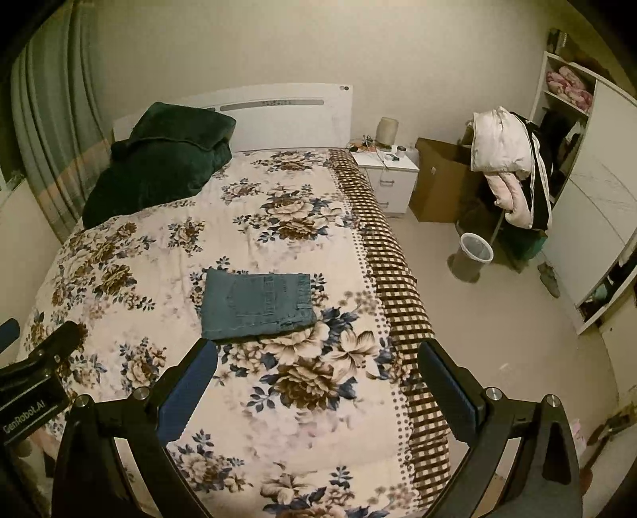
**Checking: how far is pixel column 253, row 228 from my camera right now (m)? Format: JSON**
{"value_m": 0.889}

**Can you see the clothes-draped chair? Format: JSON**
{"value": true}

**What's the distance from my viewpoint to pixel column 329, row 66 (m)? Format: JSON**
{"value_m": 1.138}

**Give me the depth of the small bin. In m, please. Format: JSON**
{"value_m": 1.319}

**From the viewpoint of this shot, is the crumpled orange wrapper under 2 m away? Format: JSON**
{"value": null}

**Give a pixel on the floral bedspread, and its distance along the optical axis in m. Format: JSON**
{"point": [303, 223], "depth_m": 0.912}

